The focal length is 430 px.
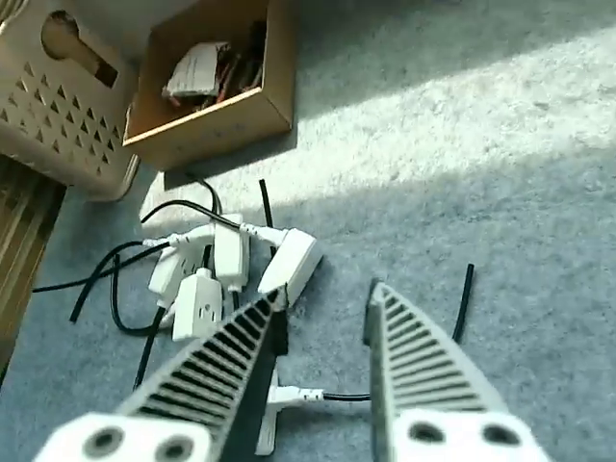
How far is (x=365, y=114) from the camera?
33.4cm

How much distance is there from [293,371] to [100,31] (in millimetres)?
390

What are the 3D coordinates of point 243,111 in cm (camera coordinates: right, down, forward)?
(-5.1, -9.6, 34.7)

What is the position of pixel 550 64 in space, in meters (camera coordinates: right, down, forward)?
(0.151, -0.104, 0.273)

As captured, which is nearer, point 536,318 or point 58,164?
point 536,318

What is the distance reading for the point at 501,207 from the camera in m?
0.255

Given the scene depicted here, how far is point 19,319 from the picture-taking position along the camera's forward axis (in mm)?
466

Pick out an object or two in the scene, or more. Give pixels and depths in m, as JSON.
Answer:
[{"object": "beige basket", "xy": [59, 115], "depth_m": 0.390}, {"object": "short black stub", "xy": [462, 304], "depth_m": 0.242}, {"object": "long white block", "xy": [294, 260], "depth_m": 0.283}, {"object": "white plug", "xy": [230, 256], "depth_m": 0.310}]

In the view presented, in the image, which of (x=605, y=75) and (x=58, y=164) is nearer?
(x=605, y=75)

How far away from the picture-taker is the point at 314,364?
276 millimetres

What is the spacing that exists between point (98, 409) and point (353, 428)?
22.3 cm

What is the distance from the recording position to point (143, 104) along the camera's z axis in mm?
416

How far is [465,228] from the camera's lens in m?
0.261

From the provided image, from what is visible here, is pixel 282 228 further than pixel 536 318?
Yes

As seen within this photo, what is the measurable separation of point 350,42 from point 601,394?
30.6 centimetres

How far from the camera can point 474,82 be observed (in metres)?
0.295

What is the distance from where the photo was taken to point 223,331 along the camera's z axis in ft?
0.346

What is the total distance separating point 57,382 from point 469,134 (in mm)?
399
